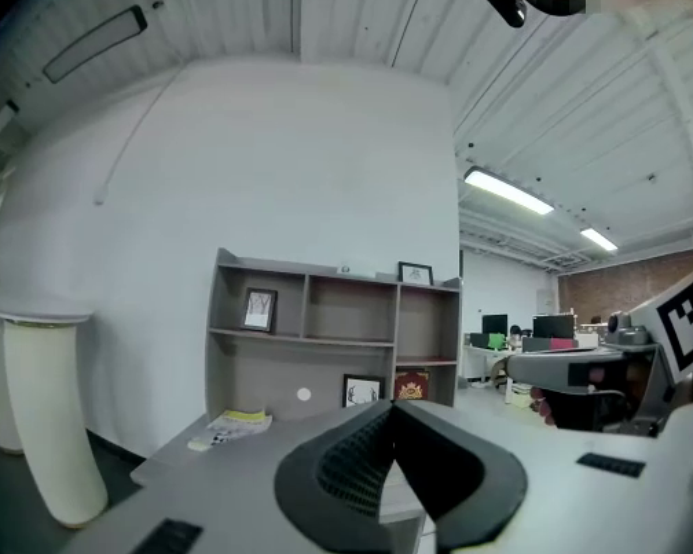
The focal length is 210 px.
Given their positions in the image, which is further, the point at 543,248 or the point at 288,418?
the point at 543,248

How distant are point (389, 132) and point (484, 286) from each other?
3.791 m

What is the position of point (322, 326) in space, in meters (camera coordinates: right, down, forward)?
(-0.094, 0.186, 0.780)

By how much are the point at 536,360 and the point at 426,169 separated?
1.079 m

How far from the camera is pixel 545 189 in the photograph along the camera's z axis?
179.0cm

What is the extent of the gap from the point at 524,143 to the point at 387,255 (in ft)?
6.573

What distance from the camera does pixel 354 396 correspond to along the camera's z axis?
712 millimetres

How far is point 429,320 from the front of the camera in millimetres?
809

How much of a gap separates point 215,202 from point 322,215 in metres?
0.480

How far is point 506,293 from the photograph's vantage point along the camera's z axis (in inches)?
140.95

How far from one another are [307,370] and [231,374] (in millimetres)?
295

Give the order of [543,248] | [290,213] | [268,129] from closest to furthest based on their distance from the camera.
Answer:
[290,213], [268,129], [543,248]

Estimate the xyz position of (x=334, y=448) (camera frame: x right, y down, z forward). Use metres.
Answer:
(-0.006, 0.059, 0.059)

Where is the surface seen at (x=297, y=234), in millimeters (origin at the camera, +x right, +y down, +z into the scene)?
(-197, -171, 842)

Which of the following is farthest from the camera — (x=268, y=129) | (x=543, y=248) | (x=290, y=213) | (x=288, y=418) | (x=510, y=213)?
(x=543, y=248)

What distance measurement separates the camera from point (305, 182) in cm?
89.3

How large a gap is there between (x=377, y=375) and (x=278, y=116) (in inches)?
52.90

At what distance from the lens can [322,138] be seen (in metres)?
0.951

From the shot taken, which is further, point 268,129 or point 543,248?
point 543,248

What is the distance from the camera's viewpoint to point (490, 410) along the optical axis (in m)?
1.956

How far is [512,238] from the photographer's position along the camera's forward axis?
10.304 ft

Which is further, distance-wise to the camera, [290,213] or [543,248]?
[543,248]

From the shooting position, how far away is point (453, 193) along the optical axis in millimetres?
949
